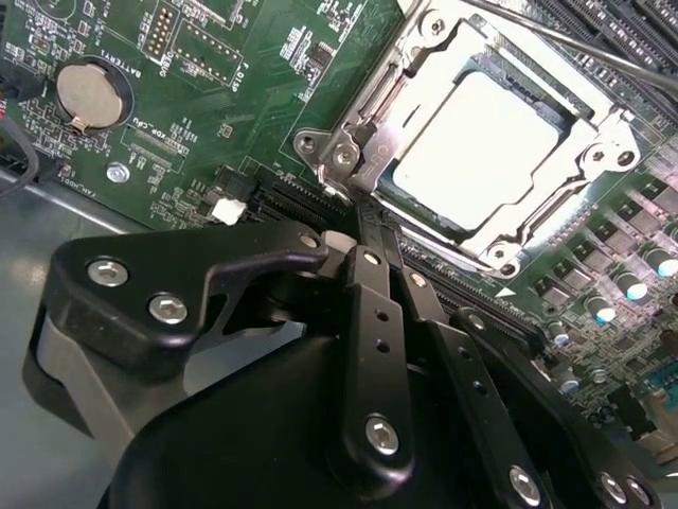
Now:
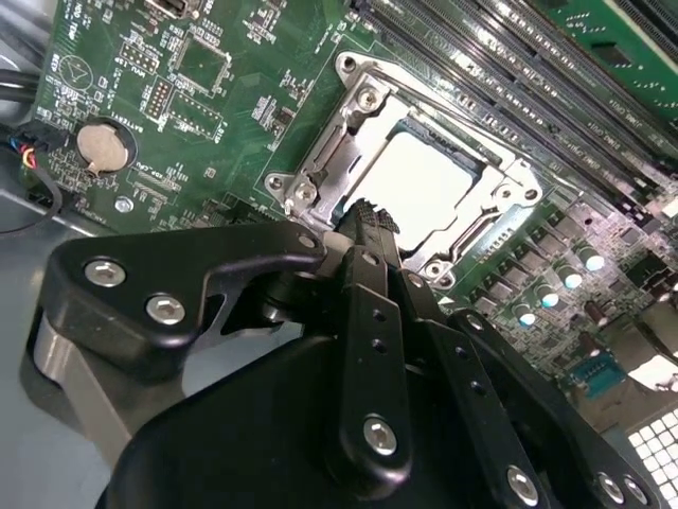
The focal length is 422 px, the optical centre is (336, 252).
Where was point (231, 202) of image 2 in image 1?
[251, 168]
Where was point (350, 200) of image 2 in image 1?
[401, 165]
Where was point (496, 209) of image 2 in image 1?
[582, 176]
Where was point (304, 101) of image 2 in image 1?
[348, 33]
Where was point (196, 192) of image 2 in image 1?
[207, 157]
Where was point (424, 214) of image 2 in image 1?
[493, 183]
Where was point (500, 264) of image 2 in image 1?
[576, 247]
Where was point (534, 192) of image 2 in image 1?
[630, 155]
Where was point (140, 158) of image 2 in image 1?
[137, 112]
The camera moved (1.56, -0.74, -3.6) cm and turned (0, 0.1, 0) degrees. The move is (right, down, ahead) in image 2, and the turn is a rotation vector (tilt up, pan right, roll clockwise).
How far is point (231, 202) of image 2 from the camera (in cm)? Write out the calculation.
In image 1: (251, 168)
Lens distortion: small
Corrected for the turn = (251, 168) rotated by (0, -0.1, 0) degrees = (250, 168)
Disparity in y = 168 - 202 = -34 px
Pixels from centre = 168 - 252 = -84 px
Depth = (focal length * move down - pixels from centre * move ahead) / disparity = (422 * (-0.74) - (-84) * (-3.6)) / (-34) = (-312.28 - 302.4) / (-34) = -614.68 / (-34) = 18.1 cm
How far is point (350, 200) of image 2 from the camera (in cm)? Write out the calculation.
In image 1: (401, 165)
Lens distortion: small
Corrected for the turn = (401, 165) rotated by (0, -0.1, 0) degrees = (400, 165)
Disparity in x = 400 - 350 = 50 px
Pixels from centre = 400 - 336 = 64 px
Depth = (focal length * move right - pixels from centre * move ahead) / disparity = (422 * 1.56 - 64 * (-3.6)) / 50 = (658.32 - (-230.4)) / 50 = 888.72 / 50 = 17.8 cm
